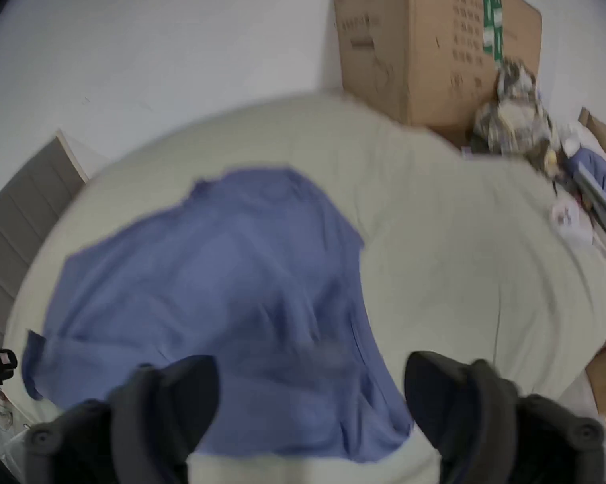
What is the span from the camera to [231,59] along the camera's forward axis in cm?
60.2

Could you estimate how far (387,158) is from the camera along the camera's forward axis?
443 mm

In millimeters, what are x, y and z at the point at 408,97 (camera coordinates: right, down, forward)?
(258, -368, 455)

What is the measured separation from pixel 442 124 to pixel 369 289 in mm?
523

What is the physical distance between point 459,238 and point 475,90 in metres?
0.459

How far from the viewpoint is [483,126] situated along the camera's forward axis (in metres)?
0.448

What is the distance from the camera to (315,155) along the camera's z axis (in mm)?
468

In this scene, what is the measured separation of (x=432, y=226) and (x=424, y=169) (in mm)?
178

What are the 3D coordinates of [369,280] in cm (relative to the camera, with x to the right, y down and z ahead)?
(8.0, 4.6, 26.1)

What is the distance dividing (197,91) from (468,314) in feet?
3.083

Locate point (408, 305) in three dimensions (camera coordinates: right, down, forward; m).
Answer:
(0.118, 0.071, 0.228)

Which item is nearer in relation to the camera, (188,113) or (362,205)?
(362,205)

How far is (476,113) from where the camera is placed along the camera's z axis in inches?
16.97

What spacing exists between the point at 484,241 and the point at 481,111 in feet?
1.461

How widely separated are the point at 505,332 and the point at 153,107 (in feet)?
3.482

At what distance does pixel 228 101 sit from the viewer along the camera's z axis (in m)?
0.696

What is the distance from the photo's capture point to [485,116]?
42.6cm

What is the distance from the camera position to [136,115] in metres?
0.597

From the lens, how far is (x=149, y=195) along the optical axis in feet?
1.564

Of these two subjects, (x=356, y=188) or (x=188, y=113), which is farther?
(x=188, y=113)

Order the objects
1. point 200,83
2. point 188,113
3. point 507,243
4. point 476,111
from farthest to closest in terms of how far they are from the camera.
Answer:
1. point 188,113
2. point 200,83
3. point 476,111
4. point 507,243

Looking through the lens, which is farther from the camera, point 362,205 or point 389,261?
point 362,205

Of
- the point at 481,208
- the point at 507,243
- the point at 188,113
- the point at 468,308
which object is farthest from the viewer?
the point at 188,113
